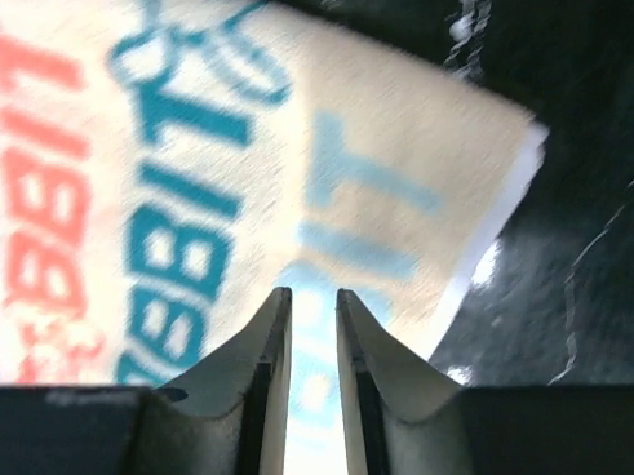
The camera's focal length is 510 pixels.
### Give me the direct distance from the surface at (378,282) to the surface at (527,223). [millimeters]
I get 48 millimeters.

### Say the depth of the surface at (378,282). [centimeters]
About 16.3 centimeters.

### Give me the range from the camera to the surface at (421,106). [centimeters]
I'd say 13.7 centimeters.

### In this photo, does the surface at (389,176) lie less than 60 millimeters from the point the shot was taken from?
no

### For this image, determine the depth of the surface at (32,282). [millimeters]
It's roughly 227 millimeters from the lens.

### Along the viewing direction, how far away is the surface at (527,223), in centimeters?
15.0 centimeters, roughly.

